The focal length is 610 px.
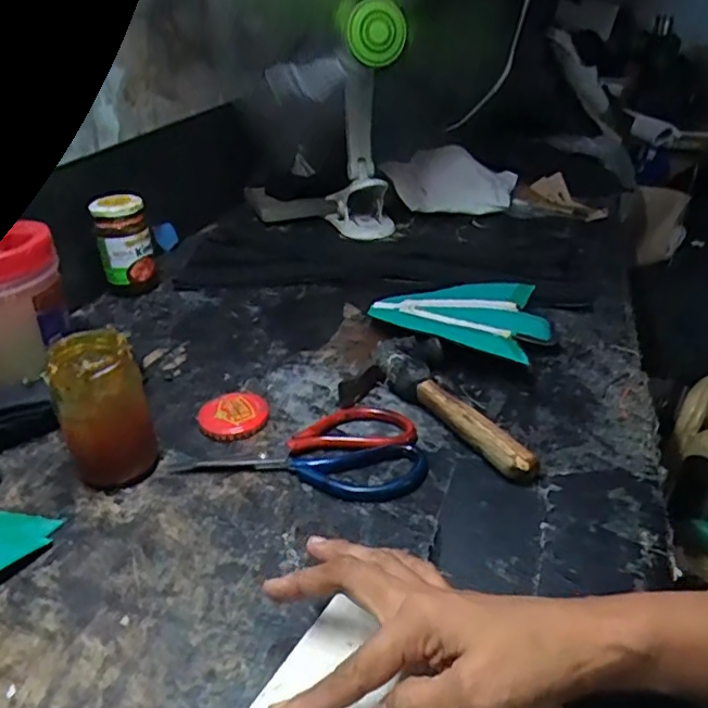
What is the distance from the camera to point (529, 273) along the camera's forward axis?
0.758 metres

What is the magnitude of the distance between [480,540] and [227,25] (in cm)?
87.3

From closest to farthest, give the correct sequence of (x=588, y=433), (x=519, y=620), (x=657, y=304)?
(x=519, y=620) < (x=588, y=433) < (x=657, y=304)

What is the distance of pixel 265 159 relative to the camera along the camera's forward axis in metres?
0.987

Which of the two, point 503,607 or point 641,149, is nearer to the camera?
point 503,607

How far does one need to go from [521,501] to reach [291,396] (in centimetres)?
22.5

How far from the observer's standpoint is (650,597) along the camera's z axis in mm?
288

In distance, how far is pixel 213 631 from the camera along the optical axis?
358 millimetres

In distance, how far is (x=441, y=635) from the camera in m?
0.266

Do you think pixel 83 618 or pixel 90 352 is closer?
pixel 83 618

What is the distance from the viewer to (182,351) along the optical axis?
2.086 feet

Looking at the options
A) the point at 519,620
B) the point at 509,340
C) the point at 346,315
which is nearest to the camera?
the point at 519,620

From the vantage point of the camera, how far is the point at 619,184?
104.7cm

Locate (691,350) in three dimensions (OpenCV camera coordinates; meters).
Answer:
(0.681, -0.008, 1.230)

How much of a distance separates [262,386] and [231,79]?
68.0cm

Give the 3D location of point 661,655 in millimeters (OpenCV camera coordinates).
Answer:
(133, 130, 264)

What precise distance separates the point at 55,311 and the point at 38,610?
27.9 cm

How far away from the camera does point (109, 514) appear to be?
1.445 feet

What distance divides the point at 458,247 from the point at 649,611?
0.615m

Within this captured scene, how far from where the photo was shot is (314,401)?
554mm

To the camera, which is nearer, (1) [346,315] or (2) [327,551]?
(2) [327,551]

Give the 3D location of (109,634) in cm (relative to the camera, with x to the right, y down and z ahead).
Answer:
(-14.4, 16.5, 35.7)

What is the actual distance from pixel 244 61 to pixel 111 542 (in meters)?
0.875
